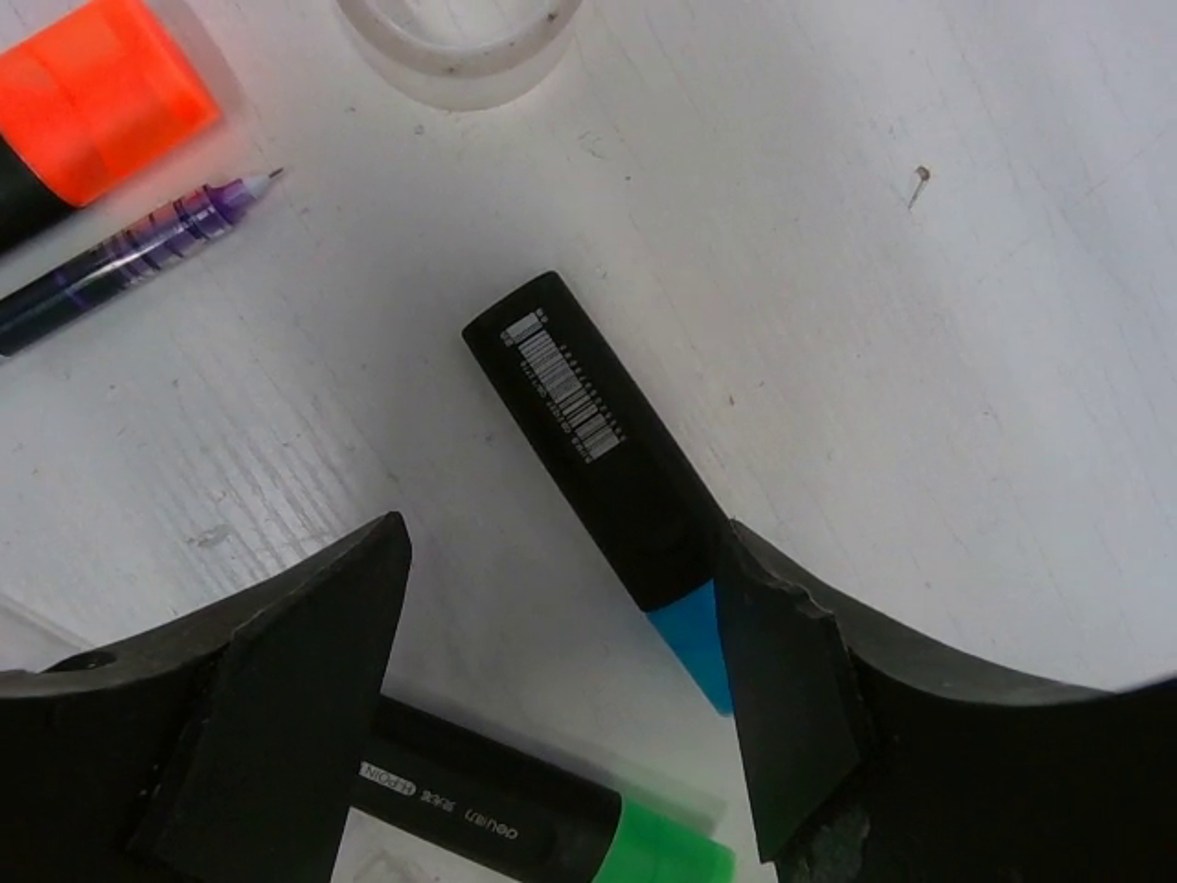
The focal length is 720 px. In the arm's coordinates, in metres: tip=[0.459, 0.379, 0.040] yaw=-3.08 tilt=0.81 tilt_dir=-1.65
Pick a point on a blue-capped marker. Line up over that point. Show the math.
Blue-capped marker: at (571, 394)
Spot straight below the gripper: (552, 519)
Offset right in the image ≈ 0.002 m
Offset up in the image ≈ 0.028 m
Image right, in the arm's axes = (cos(yaw), sin(yaw)) = (cos(-3.08), sin(-3.08)) = (-0.998, -0.062)
Image up, in the arm's axes = (-sin(yaw), cos(yaw)) = (0.062, -0.998)
Move = offset right × image right + offset up × image up = 0.002 × (-0.998, -0.062) + 0.028 × (0.062, -0.998) = (0.000, -0.028) m
Goal = tip + move = (0.459, 0.379) + (0.000, -0.028) = (0.459, 0.351) m
Distance to move = √(0.000² + (-0.028)²) = 0.028 m
Lined up to begin with (within 0.02 m)? 0.028 ≥ 0.02, so no
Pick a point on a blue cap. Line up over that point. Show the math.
Blue cap: at (688, 624)
Spot straight below the gripper: (552, 519)
Offset right in the image ≈ 0.028 m
Offset up in the image ≈ -0.021 m
Image right, in the arm's axes = (cos(yaw), sin(yaw)) = (cos(-3.08), sin(-3.08)) = (-0.998, -0.062)
Image up, in the arm's axes = (-sin(yaw), cos(yaw)) = (0.062, -0.998)
Move = offset right × image right + offset up × image up = 0.028 × (-0.998, -0.062) + (-0.021) × (0.062, -0.998) = (-0.029, 0.019) m
Goal = tip + move = (0.459, 0.379) + (-0.029, 0.019) = (0.430, 0.398) m
Distance to move = √((-0.029)² + 0.019²) = 0.035 m
Lined up to begin with (within 0.02 m)? 0.035 ≥ 0.02, so no
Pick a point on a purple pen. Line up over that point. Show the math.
Purple pen: at (177, 230)
Spot straight below the gripper: (552, 519)
Offset right in the image ≈ -0.074 m
Offset up in the image ≈ 0.060 m
Image right, in the arm's axes = (cos(yaw), sin(yaw)) = (cos(-3.08), sin(-3.08)) = (-0.998, -0.062)
Image up, in the arm's axes = (-sin(yaw), cos(yaw)) = (0.062, -0.998)
Move = offset right × image right + offset up × image up = -0.074 × (-0.998, -0.062) + 0.060 × (0.062, -0.998) = (0.078, -0.055) m
Goal = tip + move = (0.459, 0.379) + (0.078, -0.055) = (0.537, 0.324) m
Distance to move = √(0.078² + (-0.055)²) = 0.095 m
Lined up to begin with (within 0.02 m)? 0.095 ≥ 0.02, so no
